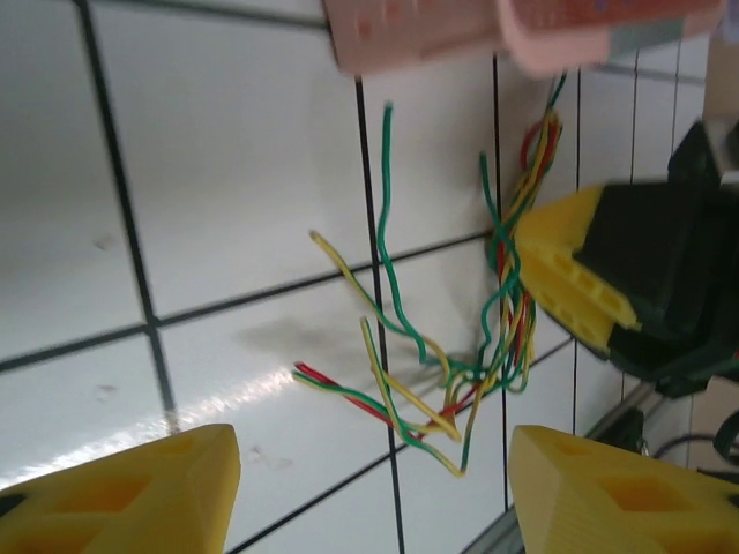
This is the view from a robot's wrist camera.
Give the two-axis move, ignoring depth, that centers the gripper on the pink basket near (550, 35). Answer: Right: 0.052 metres, up: 0.078 metres.
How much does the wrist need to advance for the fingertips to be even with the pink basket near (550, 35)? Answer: 0.083 metres.
